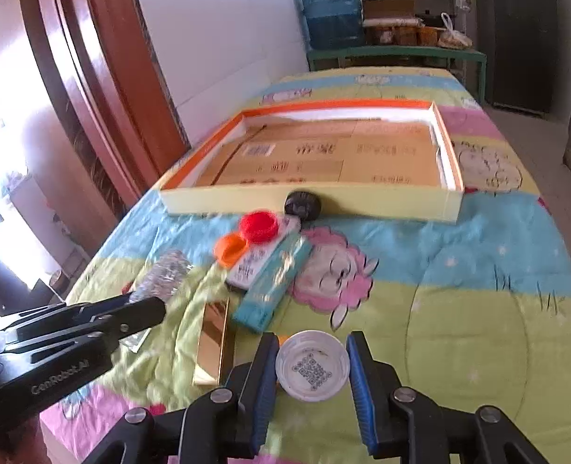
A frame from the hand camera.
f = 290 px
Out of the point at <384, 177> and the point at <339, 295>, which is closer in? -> point at <339, 295>
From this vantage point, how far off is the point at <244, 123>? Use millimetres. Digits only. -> 451
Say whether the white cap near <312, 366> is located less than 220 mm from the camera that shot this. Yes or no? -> Yes
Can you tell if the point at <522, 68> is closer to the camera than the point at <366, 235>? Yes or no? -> No
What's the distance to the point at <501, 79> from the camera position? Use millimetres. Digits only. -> 1471
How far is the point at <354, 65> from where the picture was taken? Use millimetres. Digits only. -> 1786
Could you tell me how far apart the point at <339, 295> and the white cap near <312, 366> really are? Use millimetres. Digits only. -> 82
